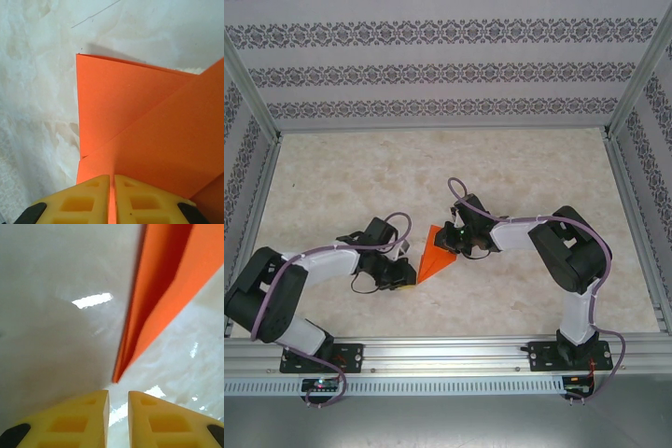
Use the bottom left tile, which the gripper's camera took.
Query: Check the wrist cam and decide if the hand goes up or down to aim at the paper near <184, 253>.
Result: up
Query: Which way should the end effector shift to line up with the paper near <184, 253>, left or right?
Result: right
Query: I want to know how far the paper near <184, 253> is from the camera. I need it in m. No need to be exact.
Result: 0.09 m
